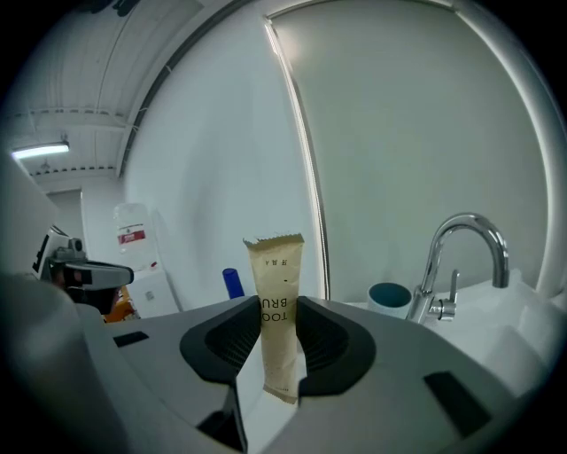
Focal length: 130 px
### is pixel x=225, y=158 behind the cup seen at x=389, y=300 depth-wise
Yes

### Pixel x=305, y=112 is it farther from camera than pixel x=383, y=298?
Yes

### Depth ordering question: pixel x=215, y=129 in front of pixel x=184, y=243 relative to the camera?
Yes

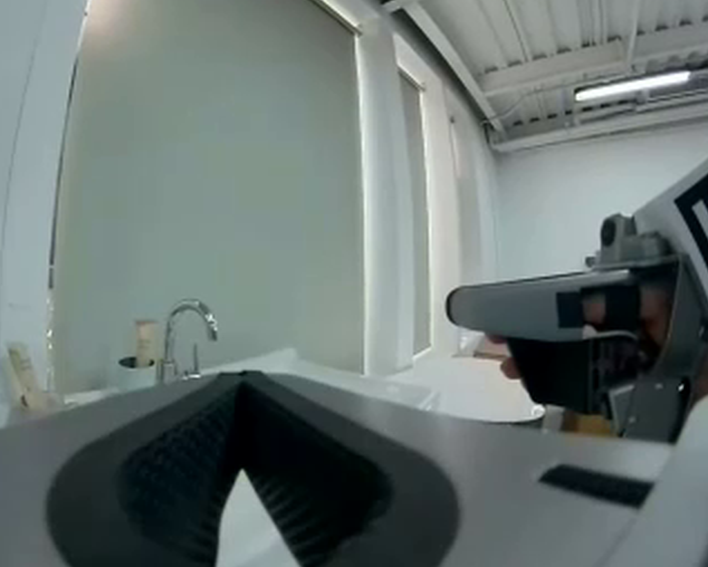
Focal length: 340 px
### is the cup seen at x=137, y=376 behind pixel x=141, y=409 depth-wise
Yes

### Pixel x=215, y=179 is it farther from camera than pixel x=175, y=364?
Yes

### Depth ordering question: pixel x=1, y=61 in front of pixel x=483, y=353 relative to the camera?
Yes

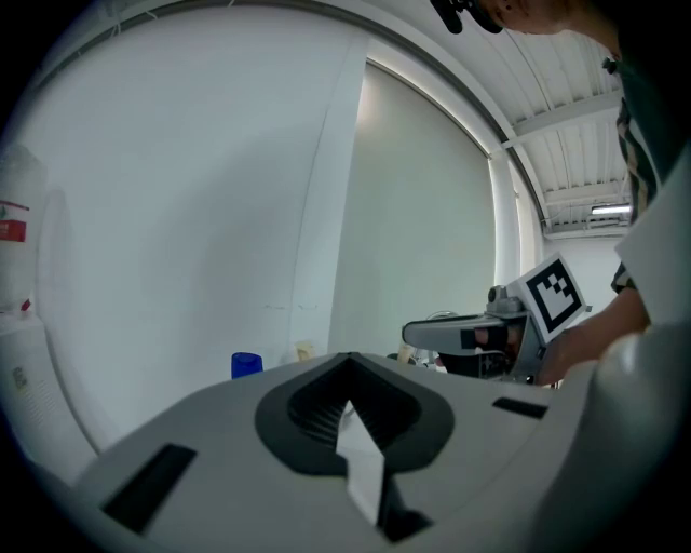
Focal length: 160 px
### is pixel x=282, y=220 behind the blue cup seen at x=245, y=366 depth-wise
Yes

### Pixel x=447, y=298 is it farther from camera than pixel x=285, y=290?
Yes

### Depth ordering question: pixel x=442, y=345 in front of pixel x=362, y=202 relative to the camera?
Yes

